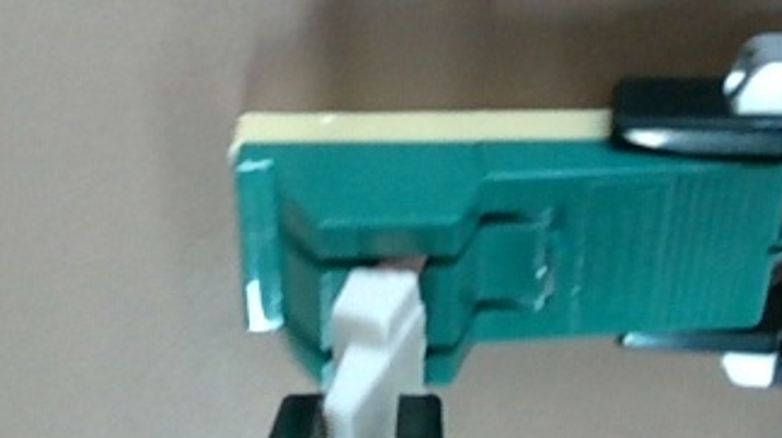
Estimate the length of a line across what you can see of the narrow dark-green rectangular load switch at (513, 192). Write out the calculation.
True size: about 5.1 cm
Endpoints: (512, 113), (515, 340)
Size in pixels = sqrt((515 - 512)^2 + (340 - 113)^2) = 227 px
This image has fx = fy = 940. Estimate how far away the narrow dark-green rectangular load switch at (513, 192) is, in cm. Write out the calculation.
Distance = focal length * true size / size in pixels = 940 * 5.1 / 227 = 21.1 cm
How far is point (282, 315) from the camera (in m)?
0.20
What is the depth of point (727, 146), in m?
0.20
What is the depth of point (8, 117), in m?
0.21
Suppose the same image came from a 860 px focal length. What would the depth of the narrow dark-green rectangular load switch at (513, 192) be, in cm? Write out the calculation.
Distance = focal length * true size / size in pixels = 860 * 5.1 / 227 = 19.3 cm
